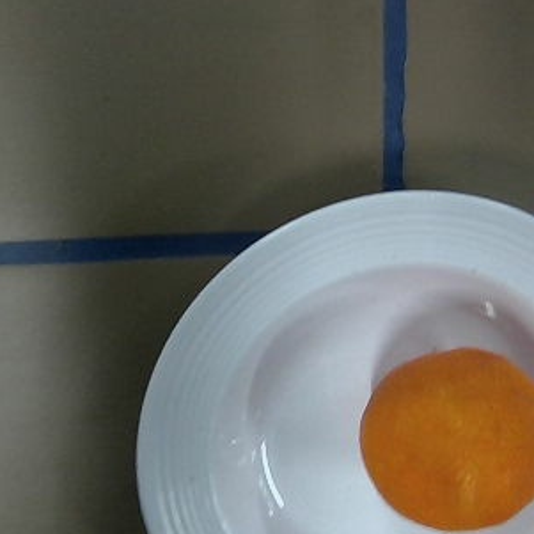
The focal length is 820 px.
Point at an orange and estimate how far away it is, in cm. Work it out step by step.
Position in the image: (455, 430)
Endpoints: (443, 351), (474, 528)
Size in the image = sqrt((474 - 443)^2 + (528 - 351)^2) = 180 px
True size ≈ 6.8 cm
Distance = focal length * true size / size in the image = 820 * 6.8 / 180 = 31.0 cm
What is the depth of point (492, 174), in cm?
35.6
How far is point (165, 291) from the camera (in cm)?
34.8
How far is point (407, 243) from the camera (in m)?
0.324
